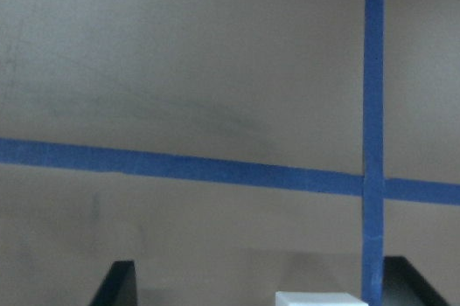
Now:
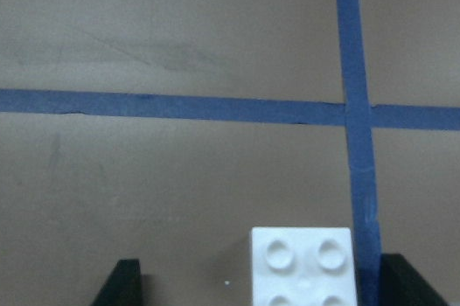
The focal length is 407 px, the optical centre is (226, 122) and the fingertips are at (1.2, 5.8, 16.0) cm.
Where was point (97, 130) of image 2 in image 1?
[136, 191]
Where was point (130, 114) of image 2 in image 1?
[168, 175]
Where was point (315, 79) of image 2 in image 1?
[339, 149]
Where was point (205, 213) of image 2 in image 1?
[234, 275]
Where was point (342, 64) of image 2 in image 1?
[364, 136]
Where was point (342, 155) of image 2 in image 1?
[357, 223]
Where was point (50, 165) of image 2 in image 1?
[91, 225]
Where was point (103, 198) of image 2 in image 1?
[143, 259]
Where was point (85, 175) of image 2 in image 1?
[125, 235]
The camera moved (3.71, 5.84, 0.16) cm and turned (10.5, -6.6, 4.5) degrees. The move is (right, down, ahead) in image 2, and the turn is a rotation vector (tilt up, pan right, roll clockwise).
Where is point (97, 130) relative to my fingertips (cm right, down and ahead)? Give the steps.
In image 1: (136, 191)
Lens distortion: small
With the camera's turn undone = (136, 191) rotated by (-10.5, 6.6, -4.5) degrees = (190, 274)
Shift in y = 274 - 130 = 144 px
Pixels from centre = 274 - 122 = 152 px
Depth = (focal length · move down - pixels from centre · move ahead) / shift = (407 · 5.84 - 152 · 0.16) / 144 = (2376.88 - 24.32) / 144 = 2352.56 / 144 = 16.3 cm
Right of the camera = (x - centre x) · depth / focal length = (97 - 226) · 16.3 / 407 = -5.2 cm
Down from the camera = (y - centre y) · depth / focal length = (130 - 122) · 16.3 / 407 = 0.3 cm
From the fingertips = (right, down, depth) - fingertips = (-5.2, 0.3, 16.3) - (1.2, 5.8, 16.0) = (-6.4, -5.5, 0.3) cm
Between the fingers? no
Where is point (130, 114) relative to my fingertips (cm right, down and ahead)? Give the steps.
In image 1: (168, 175)
Lens distortion: small
With the camera's turn undone = (168, 175) rotated by (-10.5, 6.6, -4.5) degrees = (221, 255)
Shift in y = 255 - 114 = 141 px
Pixels from centre = 255 - 122 = 133 px
Depth = (focal length · move down - pixels from centre · move ahead) / shift = (407 · 5.84 - 133 · 0.16) / 141 = (2376.88 - 21.28) / 141 = 2355.6 / 141 = 16.7 cm
Right of the camera = (x - centre x) · depth / focal length = (130 - 226) · 16.7 / 407 = -3.9 cm
Down from the camera = (y - centre y) · depth / focal length = (114 - 122) · 16.7 / 407 = -0.3 cm
From the fingertips = (right, down, depth) - fingertips = (-3.9, -0.3, 16.7) - (1.2, 5.8, 16.0) = (-5.1, -6.1, 0.7) cm
Between the fingers? no
